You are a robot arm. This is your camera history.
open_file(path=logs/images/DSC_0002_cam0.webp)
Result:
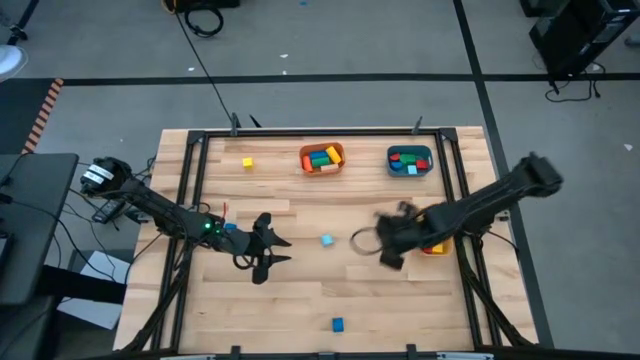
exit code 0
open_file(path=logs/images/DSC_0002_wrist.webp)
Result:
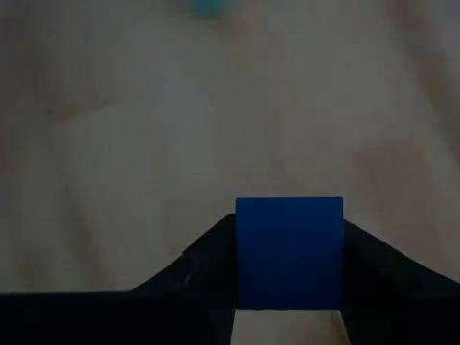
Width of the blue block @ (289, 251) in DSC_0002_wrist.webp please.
29 millimeters.
